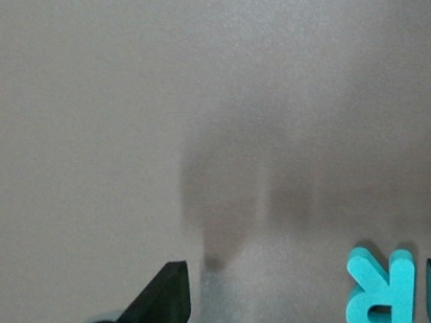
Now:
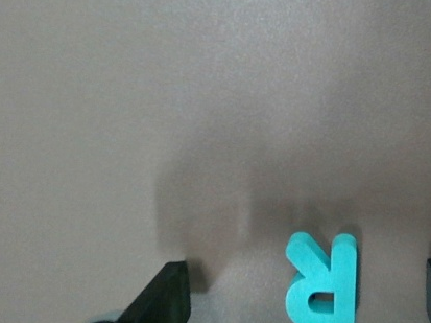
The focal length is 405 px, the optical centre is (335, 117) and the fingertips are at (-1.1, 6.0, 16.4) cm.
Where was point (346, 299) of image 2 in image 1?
[404, 313]
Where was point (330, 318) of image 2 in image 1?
out of view
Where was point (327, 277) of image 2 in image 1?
[386, 291]
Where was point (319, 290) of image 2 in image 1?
[378, 303]
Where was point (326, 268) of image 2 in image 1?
[385, 283]
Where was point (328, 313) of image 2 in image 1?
out of view
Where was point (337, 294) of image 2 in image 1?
[395, 307]
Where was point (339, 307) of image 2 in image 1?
[397, 320]
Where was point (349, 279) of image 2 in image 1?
[406, 294]
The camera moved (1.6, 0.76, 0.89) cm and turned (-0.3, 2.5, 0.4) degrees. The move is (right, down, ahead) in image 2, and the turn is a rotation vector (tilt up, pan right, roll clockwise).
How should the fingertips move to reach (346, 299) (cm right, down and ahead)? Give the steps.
In image 1: (404, 313)
Lens distortion: small
With the camera's turn undone = (404, 313) rotated by (0.3, -2.5, -0.4) degrees = (387, 309)
Shift in x = 387 - 346 = 41 px
Pixels from centre = 387 - 335 = 52 px
Depth = (focal length * move right - pixels from centre * move ahead) / shift = (405 * 1.6 - 52 * 0.89) / 41 = (648 - 46.28) / 41 = 601.72 / 41 = 14.7 cm
Right of the camera = (x - centre x) * depth / focal length = (346 - 335) * 14.7 / 405 = 0.4 cm
Down from the camera = (y - centre y) * depth / focal length = (299 - 117) * 14.7 / 405 = 6.6 cm
From the fingertips = (right, down, depth) - fingertips = (0.4, 6.6, 14.7) - (-1.1, 6.0, 16.4) = (1.5, 0.6, -1.7) cm
Between the fingers? yes
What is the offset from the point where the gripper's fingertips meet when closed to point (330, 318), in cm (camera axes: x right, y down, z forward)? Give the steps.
In image 1: out of view, so can't triangulate
Estimated depth ≈ 14.6 cm
Right of the camera = (x - centre x) * depth / focal length = (330 - 335) * 14.6 / 405 = -0.2 cm
Down from the camera = (y - centre y) * depth / focal length = (318 - 117) * 14.6 / 405 = 7.2 cm
From the fingertips = (right, down, depth) - fingertips = (-0.2, 7.2, 14.6) - (-1.1, 6.0, 16.4) = (0.9, 1.2, -1.8) cm
Between the fingers? maybe
